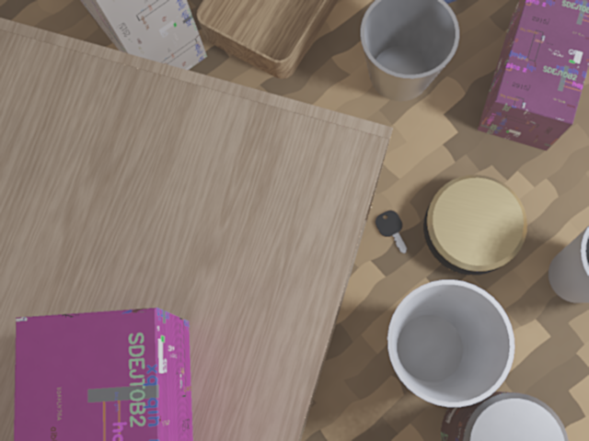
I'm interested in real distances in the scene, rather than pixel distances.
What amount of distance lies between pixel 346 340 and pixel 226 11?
1.104ft

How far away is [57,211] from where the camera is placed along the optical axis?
0.43 metres

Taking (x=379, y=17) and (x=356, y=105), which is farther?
(x=356, y=105)

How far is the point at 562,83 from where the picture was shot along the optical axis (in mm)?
601

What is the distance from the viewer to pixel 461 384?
572mm

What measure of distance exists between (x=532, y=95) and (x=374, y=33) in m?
0.15

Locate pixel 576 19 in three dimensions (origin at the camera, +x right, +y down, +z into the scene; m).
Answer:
(0.239, -0.171, 0.612)

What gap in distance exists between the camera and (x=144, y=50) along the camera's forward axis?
2.019 ft

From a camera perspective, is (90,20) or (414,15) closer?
(414,15)

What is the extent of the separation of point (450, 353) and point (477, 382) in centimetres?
7.7

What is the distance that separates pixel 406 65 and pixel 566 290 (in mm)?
252

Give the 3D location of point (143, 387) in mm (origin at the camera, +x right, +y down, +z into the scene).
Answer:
(-67, 74, 322)

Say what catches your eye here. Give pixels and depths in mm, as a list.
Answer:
- key (390,227): 652 mm
- can (475,225): 617 mm
- cup (408,45): 685 mm

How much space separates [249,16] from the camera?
702 millimetres

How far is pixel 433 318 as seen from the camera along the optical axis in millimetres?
632

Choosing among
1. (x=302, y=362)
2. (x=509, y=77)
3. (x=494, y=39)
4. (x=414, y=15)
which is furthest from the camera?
(x=494, y=39)

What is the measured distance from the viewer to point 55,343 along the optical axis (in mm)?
327

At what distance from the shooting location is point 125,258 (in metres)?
0.42
